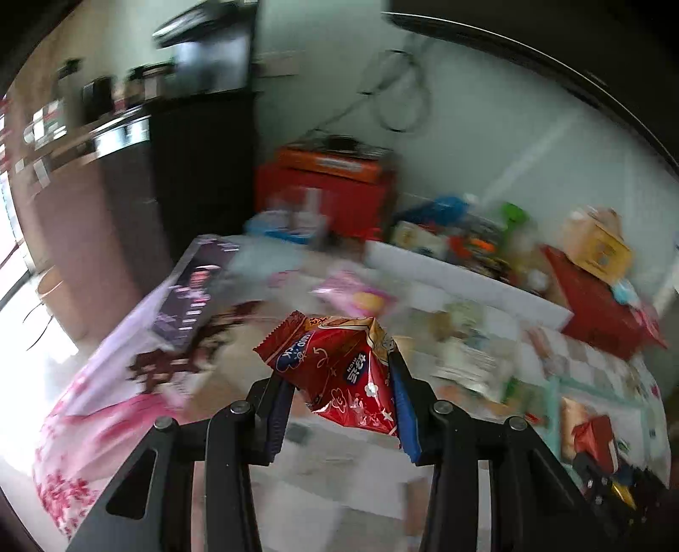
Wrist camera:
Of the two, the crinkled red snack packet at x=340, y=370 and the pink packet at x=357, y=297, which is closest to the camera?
the crinkled red snack packet
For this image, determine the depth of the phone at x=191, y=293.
29.8 cm
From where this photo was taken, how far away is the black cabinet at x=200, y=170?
42.7 cm
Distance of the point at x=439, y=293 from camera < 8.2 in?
nope
